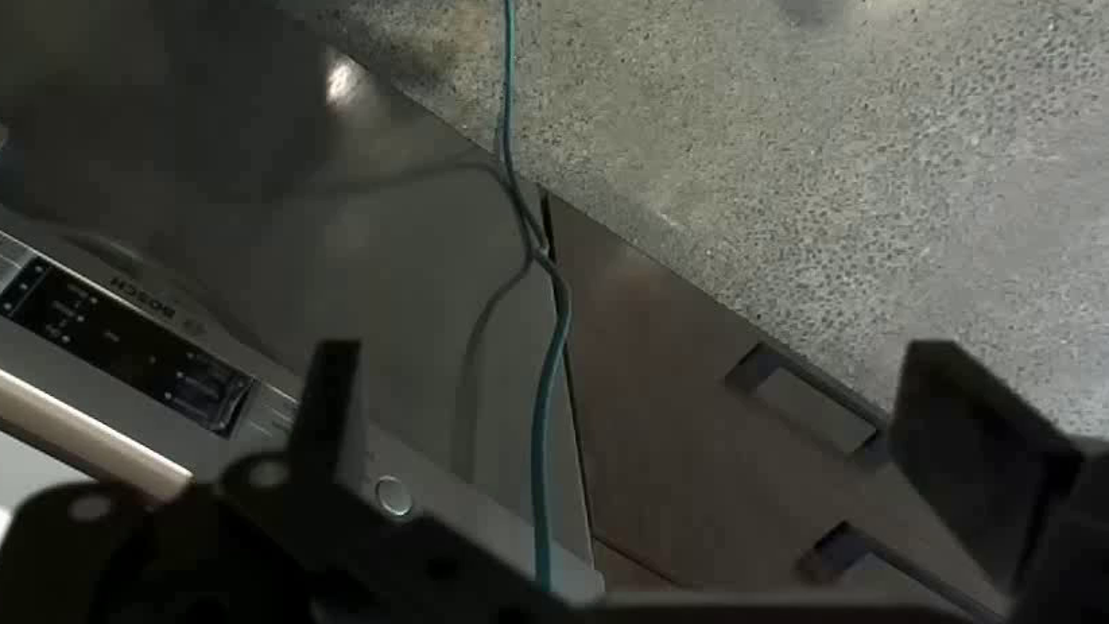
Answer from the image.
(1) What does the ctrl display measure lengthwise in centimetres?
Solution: ~11.8cm
